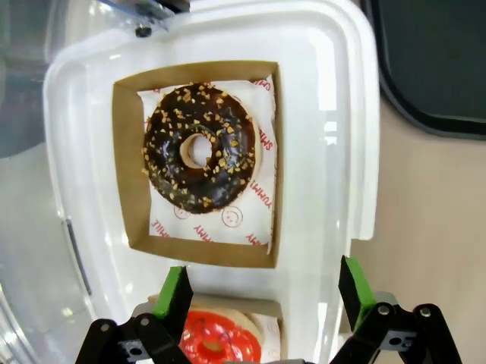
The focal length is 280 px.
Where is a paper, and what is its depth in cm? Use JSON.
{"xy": [244, 223], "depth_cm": 22.3}
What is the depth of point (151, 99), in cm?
21.3
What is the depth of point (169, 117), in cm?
18.5
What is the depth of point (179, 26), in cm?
18.0
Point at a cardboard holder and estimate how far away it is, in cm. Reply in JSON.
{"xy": [127, 108], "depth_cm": 20.5}
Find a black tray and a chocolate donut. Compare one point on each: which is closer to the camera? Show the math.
Black tray: pixel (430, 41), depth ≈ 15.6 cm
Chocolate donut: pixel (196, 109), depth ≈ 17.8 cm
Comparison: 15.6 < 17.8
Closer: black tray
